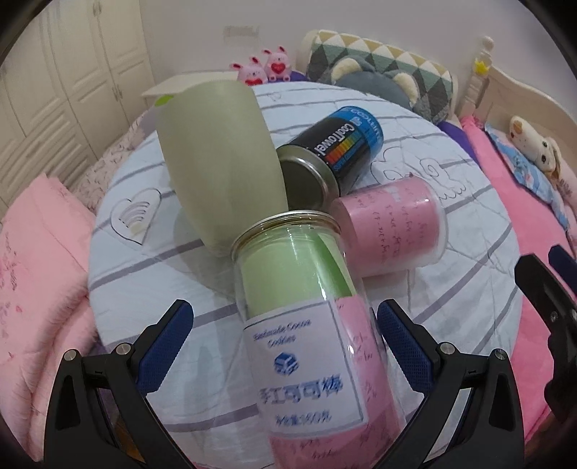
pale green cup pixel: (220, 159)
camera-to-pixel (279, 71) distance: 68.1 cm
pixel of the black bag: not found
